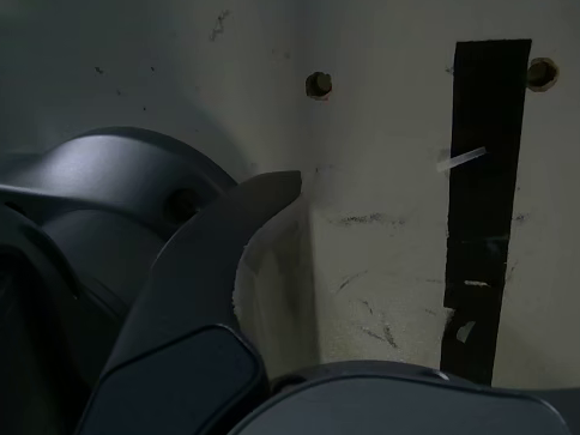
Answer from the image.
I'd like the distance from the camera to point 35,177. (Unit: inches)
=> approximately 6.9 in
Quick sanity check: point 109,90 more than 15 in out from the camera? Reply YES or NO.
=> NO
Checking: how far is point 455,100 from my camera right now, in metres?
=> approximately 0.141 m
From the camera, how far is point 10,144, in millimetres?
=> approximately 192 mm
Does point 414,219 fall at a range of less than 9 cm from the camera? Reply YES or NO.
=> NO
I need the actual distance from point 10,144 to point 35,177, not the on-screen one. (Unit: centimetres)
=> approximately 2.9 cm
